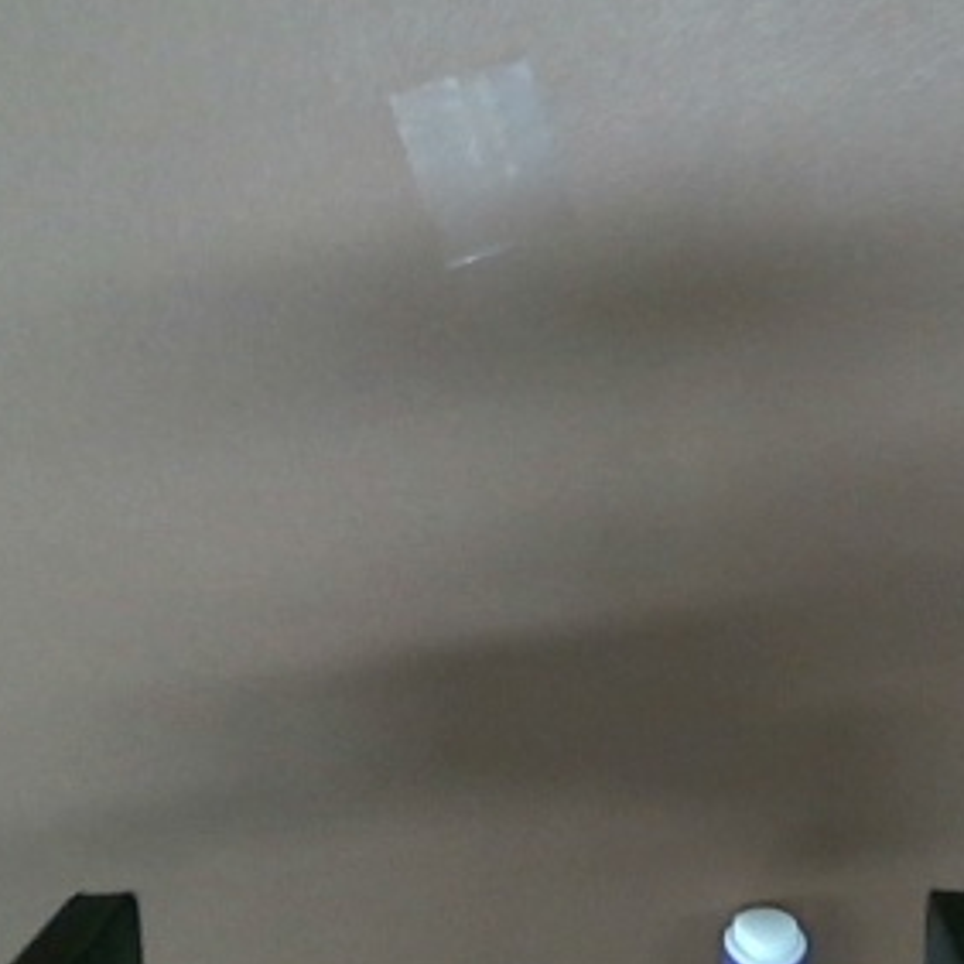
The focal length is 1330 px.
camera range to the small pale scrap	22.0 centimetres
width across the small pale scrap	2.4 centimetres
